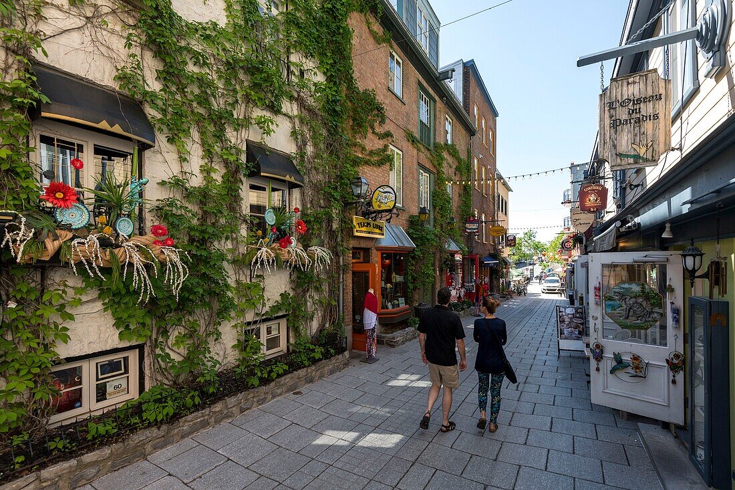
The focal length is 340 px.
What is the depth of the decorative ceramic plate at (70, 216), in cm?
360.5
